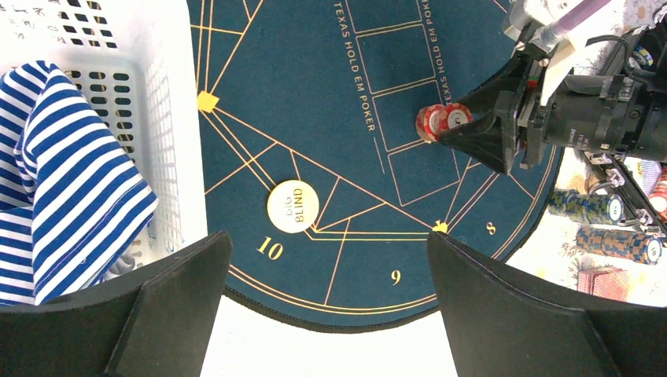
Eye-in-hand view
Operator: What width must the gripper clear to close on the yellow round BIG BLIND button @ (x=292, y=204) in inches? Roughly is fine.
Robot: About 2 inches, judging by the image.
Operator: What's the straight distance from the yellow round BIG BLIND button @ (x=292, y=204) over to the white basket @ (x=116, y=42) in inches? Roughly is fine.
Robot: The distance is about 7 inches.
